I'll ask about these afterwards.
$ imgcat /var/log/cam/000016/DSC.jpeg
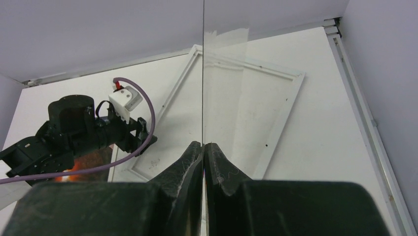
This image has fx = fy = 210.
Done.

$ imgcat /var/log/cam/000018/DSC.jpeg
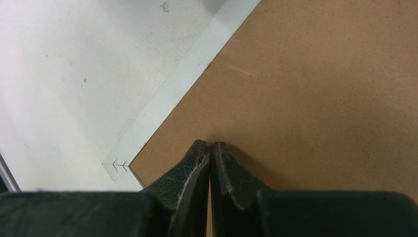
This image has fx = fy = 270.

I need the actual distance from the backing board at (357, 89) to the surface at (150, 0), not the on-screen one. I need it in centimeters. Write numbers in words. sixteen centimetres
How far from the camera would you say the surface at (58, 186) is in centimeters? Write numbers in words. twenty-five centimetres
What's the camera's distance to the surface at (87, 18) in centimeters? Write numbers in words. twenty-three centimetres
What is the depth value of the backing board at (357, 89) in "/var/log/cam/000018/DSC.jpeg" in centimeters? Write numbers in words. twelve centimetres
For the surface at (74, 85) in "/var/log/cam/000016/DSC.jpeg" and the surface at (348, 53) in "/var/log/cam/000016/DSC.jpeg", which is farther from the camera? the surface at (74, 85) in "/var/log/cam/000016/DSC.jpeg"
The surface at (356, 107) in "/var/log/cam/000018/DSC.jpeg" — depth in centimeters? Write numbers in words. twelve centimetres
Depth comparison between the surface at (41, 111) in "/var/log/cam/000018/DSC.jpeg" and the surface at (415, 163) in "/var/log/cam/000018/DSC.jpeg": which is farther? the surface at (41, 111) in "/var/log/cam/000018/DSC.jpeg"
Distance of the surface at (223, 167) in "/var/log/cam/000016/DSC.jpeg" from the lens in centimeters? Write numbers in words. nine centimetres
